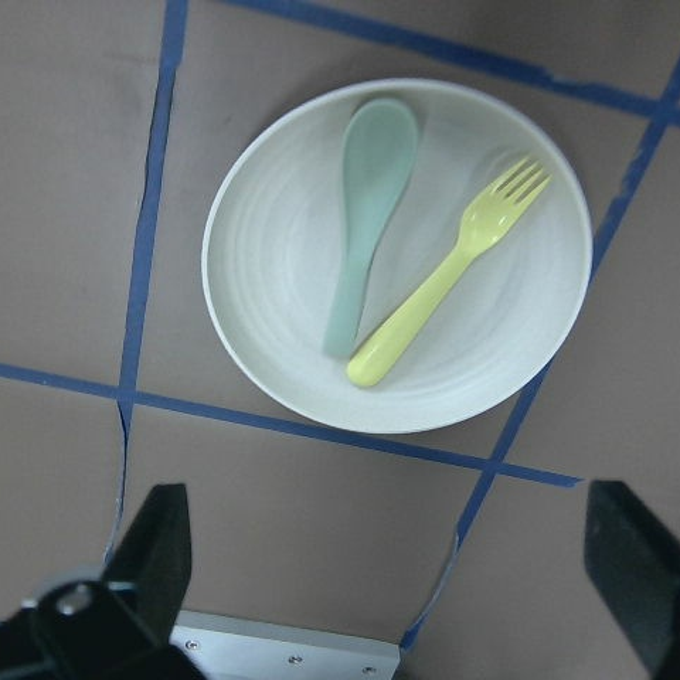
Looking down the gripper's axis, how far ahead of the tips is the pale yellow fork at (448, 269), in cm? approx. 21 centimetres
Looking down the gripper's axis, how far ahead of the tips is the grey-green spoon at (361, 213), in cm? approx. 21 centimetres
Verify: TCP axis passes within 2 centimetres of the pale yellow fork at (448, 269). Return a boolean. false
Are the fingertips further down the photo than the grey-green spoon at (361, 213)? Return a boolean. true
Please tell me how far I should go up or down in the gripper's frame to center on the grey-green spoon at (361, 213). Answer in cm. up 6 centimetres
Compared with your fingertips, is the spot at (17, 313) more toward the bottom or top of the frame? top
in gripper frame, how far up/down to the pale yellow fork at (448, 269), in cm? up 3 centimetres
